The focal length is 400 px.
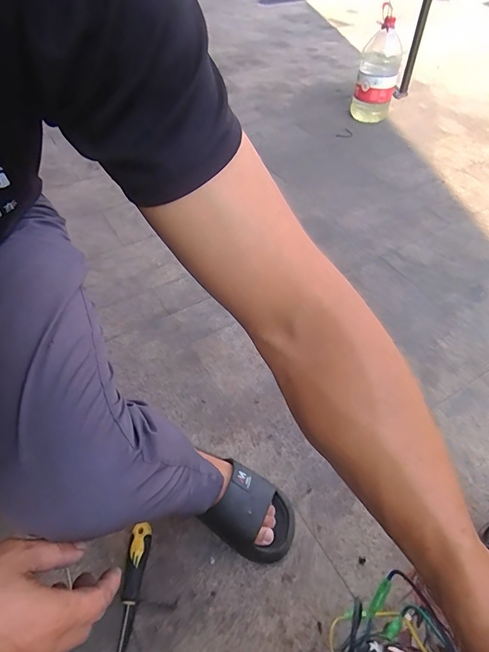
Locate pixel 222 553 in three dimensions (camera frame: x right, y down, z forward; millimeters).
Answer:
(-35, 362, 642)

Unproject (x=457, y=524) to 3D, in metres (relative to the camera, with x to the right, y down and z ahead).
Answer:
(0.129, 0.120, 0.244)

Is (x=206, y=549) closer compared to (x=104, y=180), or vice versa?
(x=206, y=549)

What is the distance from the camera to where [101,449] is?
31.0 cm

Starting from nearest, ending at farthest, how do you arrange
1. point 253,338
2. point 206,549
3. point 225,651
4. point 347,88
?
1. point 253,338
2. point 225,651
3. point 206,549
4. point 347,88

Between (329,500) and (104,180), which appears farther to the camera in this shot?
(104,180)

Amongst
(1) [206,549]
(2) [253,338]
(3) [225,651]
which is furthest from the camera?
(1) [206,549]

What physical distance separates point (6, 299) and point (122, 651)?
20.09 inches

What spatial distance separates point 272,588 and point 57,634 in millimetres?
430

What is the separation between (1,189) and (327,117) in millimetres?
1706

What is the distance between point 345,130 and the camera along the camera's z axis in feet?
5.12

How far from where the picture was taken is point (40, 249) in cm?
41.6

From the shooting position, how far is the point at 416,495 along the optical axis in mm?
245

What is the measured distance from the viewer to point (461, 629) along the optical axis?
24.0 cm

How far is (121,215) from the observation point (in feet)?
4.03

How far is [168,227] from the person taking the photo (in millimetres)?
231

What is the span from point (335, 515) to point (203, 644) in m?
0.27

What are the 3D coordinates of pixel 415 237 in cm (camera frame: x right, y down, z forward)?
(50.3, -26.1, 119.1)

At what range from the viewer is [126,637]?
0.57 metres

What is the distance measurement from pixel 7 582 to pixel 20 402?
11.8cm

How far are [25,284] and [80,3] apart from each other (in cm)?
26.7

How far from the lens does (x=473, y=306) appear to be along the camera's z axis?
1003mm

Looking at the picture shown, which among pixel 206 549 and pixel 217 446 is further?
pixel 217 446
